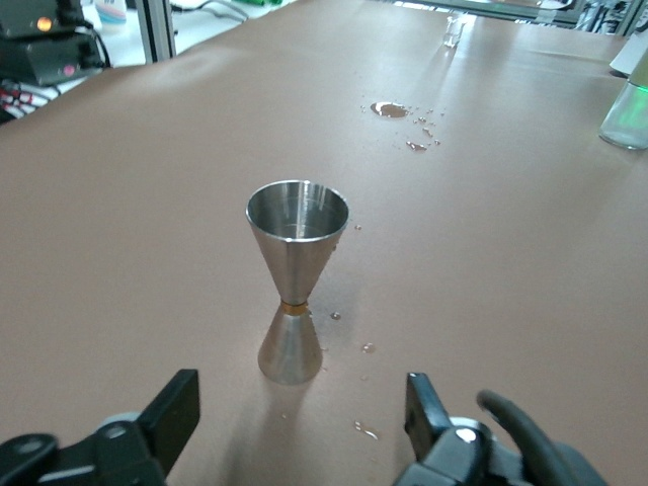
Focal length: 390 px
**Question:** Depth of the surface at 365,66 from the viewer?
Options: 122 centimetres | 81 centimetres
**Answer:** 81 centimetres

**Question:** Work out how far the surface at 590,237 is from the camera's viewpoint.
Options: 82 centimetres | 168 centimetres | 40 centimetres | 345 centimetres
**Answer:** 40 centimetres

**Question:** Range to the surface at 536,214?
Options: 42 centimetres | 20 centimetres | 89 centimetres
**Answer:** 42 centimetres

